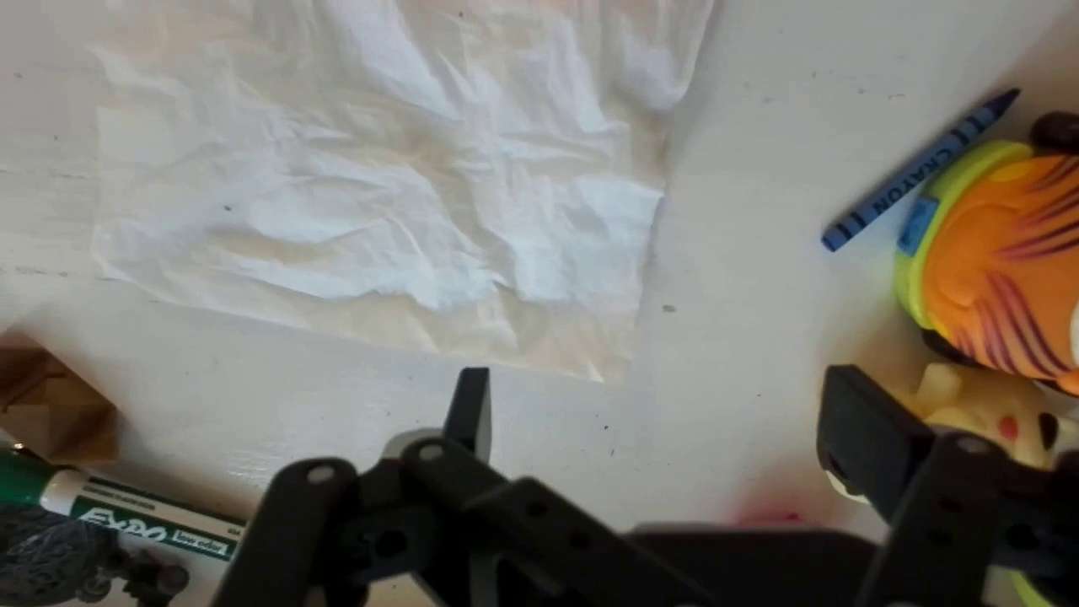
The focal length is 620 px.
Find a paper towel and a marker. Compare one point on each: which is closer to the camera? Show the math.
Paper towel: pixel (405, 194), depth ≈ 23.1 cm
Marker: pixel (156, 515), depth ≈ 26.4 cm
Compare the depths: 23.1 < 26.4
Closer: paper towel
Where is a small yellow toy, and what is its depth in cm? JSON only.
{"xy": [977, 405], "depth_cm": 25.3}
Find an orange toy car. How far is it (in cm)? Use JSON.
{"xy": [1003, 260], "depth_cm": 21.5}
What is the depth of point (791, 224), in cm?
25.0
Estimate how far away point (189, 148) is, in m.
0.220
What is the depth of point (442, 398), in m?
0.272
